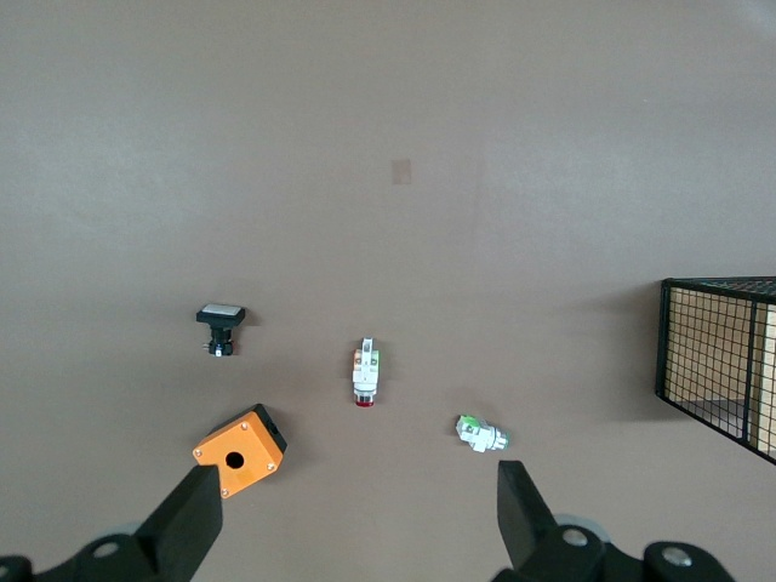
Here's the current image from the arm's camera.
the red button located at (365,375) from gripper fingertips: 16 inches
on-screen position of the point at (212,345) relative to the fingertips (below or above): above
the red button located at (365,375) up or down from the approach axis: down
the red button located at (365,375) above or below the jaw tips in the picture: above
